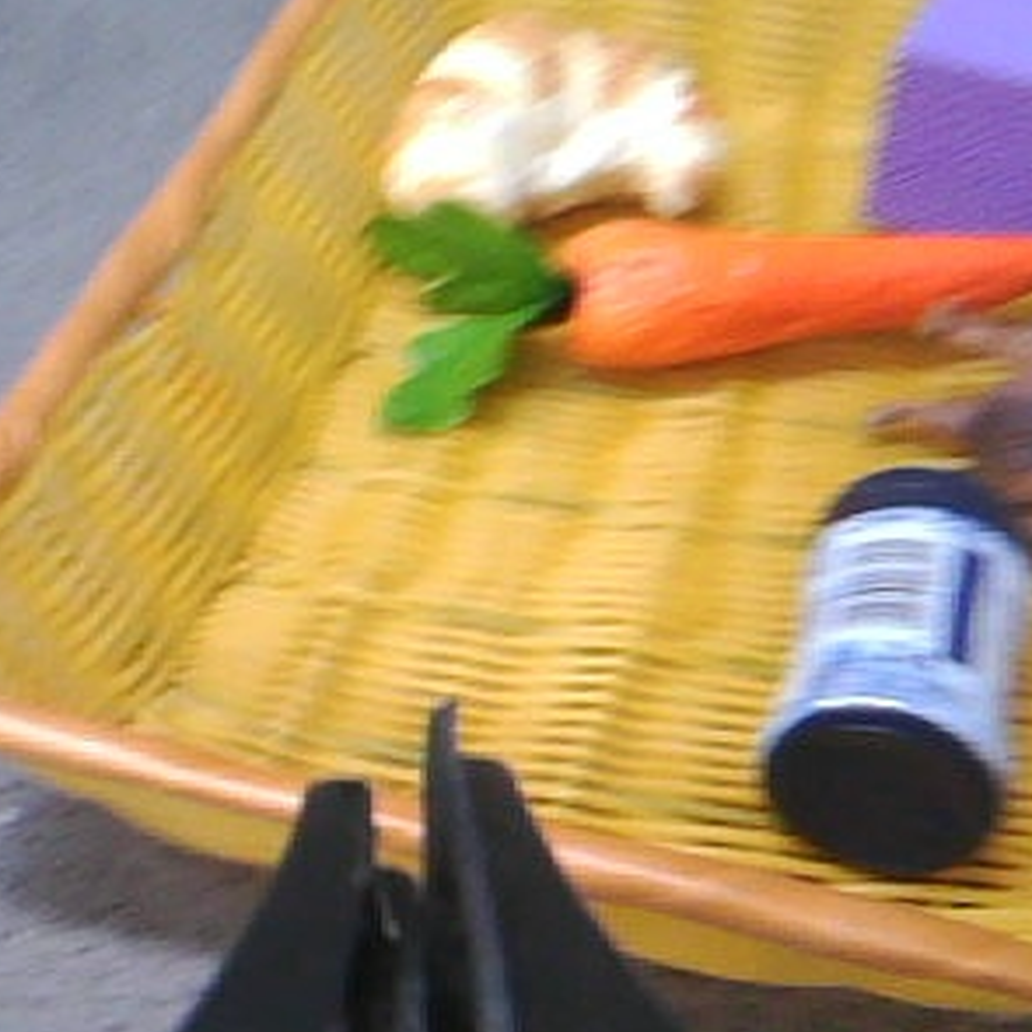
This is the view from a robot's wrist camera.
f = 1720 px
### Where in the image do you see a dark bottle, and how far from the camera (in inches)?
(900, 669), 12.9 inches

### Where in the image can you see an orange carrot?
(813, 295)

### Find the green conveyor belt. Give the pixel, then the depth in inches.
I don't see any green conveyor belt in this image.

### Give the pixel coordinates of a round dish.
I can't find the round dish in this picture.

